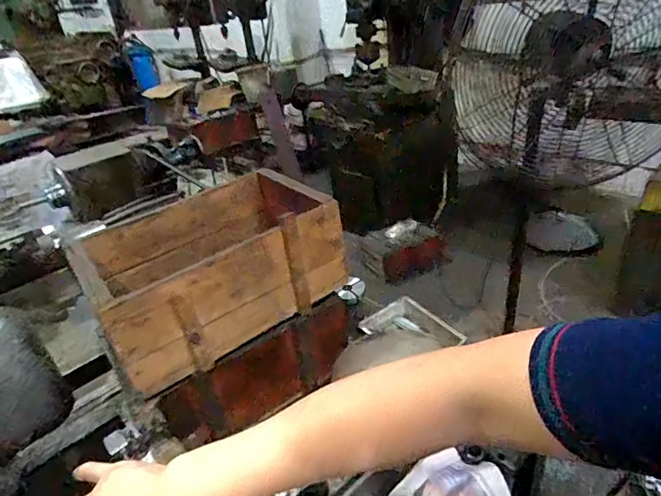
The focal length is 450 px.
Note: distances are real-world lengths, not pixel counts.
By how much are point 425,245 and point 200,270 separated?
6.225 ft

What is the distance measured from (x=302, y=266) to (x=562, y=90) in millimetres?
969

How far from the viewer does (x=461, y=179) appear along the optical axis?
85.20 inches

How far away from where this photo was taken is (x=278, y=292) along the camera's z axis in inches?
26.30

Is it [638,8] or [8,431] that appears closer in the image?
[8,431]

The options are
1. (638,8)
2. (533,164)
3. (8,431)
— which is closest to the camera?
(8,431)

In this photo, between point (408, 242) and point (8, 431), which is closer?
point (8, 431)

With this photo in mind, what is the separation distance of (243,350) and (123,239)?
0.913 feet

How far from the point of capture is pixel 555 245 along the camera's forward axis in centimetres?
225.7

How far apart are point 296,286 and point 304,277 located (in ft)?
0.06

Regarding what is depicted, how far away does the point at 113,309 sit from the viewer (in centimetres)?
52.0

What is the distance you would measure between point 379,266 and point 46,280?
161.0 cm

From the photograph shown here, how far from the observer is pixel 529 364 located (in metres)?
0.27

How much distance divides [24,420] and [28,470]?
21.4 centimetres

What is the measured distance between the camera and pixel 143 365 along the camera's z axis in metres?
0.57

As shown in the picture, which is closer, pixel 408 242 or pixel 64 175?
pixel 64 175

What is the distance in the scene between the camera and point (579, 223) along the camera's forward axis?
6.966ft

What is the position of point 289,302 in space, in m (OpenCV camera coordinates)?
(-0.064, 0.084, 0.686)

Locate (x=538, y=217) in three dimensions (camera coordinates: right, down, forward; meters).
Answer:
(1.015, -0.147, 2.184)

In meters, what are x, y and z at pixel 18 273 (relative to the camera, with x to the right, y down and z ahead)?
(-0.766, 0.063, 1.098)

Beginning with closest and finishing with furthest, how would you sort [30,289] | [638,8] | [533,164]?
1. [638,8]
2. [30,289]
3. [533,164]

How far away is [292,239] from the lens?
2.137 feet

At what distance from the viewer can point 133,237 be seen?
748 mm
